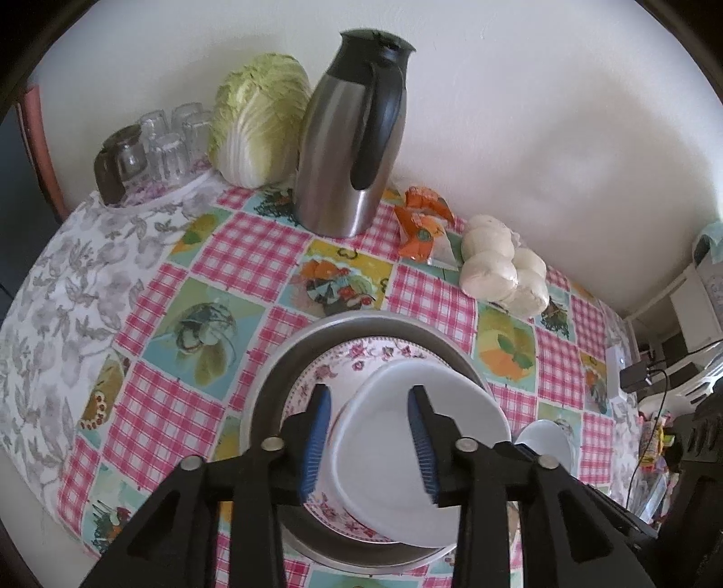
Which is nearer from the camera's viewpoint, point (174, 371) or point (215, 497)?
point (215, 497)

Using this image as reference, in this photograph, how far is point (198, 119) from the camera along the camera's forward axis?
12.36 inches

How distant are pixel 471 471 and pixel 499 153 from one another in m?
0.492

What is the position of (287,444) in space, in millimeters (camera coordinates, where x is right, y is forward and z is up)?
(-25, 80, -40)

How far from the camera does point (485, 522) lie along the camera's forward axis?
4.7 centimetres

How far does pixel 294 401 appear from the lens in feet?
0.670

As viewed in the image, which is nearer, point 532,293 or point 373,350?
point 373,350

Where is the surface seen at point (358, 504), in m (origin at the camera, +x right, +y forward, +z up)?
(-0.004, 0.121, -0.096)

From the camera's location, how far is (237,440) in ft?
0.735

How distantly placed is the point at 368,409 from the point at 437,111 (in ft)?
1.464

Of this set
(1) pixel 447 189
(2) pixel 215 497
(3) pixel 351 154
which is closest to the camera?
(2) pixel 215 497

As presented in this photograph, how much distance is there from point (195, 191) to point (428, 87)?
40.7cm

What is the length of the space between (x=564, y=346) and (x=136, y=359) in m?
0.615

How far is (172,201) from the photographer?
0.335 metres

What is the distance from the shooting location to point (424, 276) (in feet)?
1.221

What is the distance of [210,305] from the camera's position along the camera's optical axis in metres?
0.280

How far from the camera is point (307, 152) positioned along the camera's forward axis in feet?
0.912
